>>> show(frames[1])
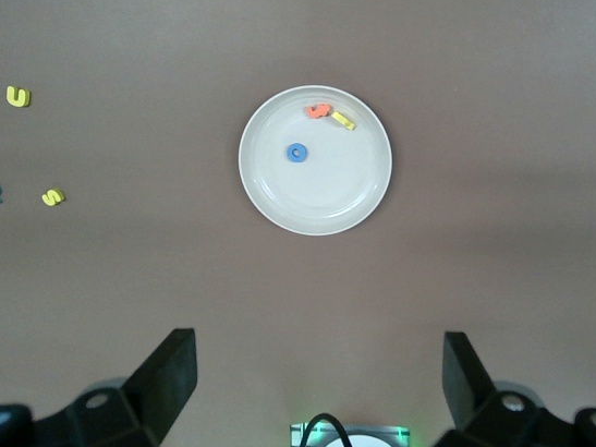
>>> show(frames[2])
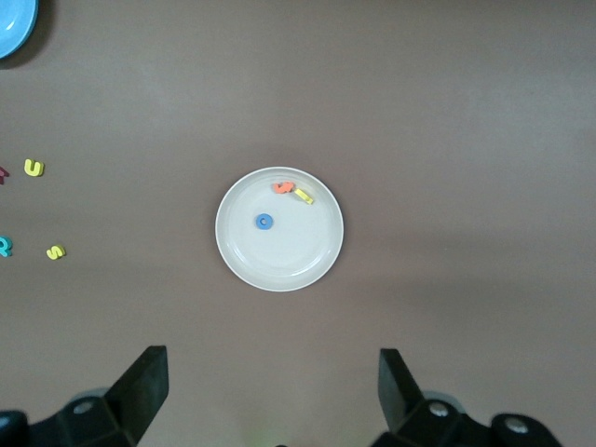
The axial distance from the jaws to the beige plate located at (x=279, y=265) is 42.4 cm.
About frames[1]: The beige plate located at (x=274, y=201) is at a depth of 57.9 cm.
